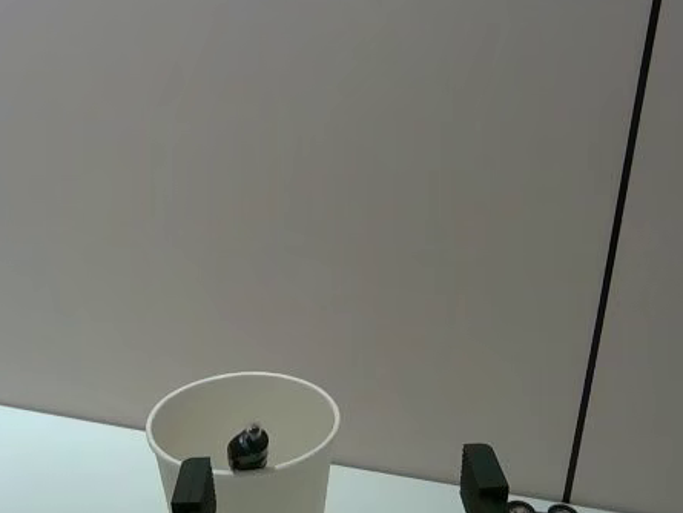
How far into the scene is pixel (235, 40), counting from the camera? Answer: 36.2 centimetres
Pixel (372, 188) is how far from the camera? Answer: 37.1 centimetres
What's the z-distance of pixel (356, 315) from the camera? Answer: 40.0 centimetres
depth of pixel (273, 151) Answer: 37.7 centimetres
Let me check the distance from pixel (356, 315) to pixel (289, 122). Answer: 13.1 centimetres
i need the depth for pixel (456, 483) Answer: 42.0 centimetres
Find the real distance, not the image one, between pixel (409, 486) and pixel (456, 483). Answer: 3.8 centimetres
